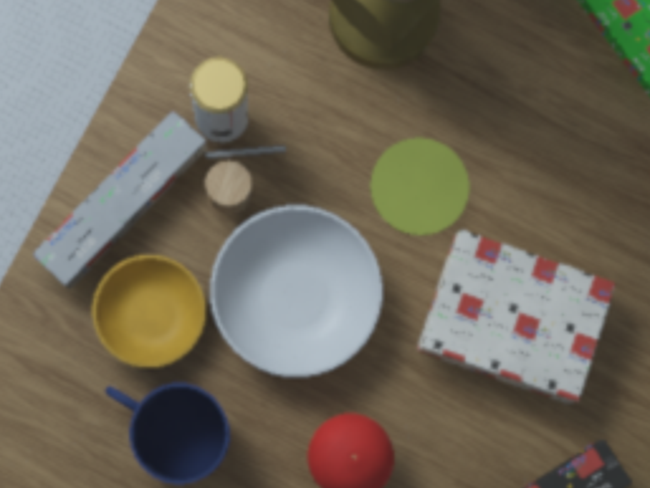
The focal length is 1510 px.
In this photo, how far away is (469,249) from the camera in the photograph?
1.45m

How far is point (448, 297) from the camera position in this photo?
1443 millimetres

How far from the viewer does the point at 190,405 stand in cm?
146.2

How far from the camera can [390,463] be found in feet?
4.63

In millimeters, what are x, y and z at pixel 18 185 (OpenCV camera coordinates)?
(-435, -83, 2138)

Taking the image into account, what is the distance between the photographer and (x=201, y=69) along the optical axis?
1377 mm

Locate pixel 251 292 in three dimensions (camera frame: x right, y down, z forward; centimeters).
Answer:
(-7.2, 4.7, 148.0)

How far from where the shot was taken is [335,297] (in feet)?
4.87

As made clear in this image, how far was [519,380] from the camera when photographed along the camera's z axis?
1.44 m

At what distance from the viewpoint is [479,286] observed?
4.742 ft
